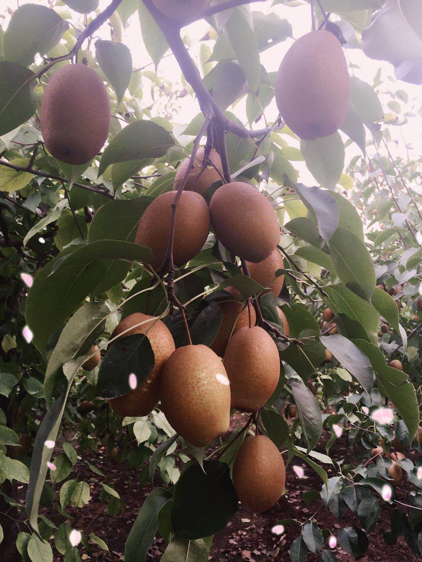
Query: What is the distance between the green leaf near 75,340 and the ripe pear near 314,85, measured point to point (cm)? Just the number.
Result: 30.8
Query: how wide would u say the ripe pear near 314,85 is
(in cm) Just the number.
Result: 6.7
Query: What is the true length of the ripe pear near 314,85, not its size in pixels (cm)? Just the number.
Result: 10.0
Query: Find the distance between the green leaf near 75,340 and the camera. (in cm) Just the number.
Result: 48.5
